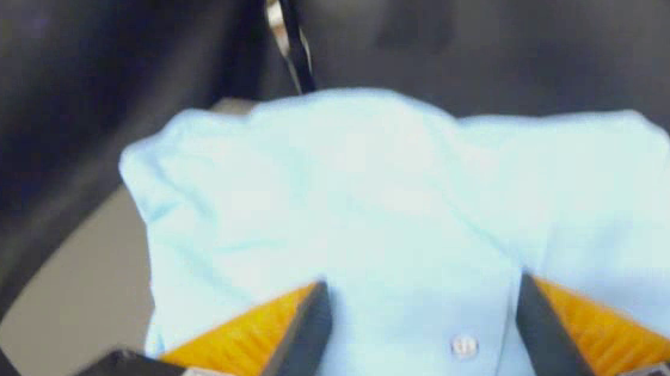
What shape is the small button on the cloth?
Round
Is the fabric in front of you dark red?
No, the fabric is light blue.
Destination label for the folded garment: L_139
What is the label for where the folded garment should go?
The folded garment should go to L_139.
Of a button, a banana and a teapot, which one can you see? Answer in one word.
Button
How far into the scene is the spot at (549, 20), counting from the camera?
31.1 cm.
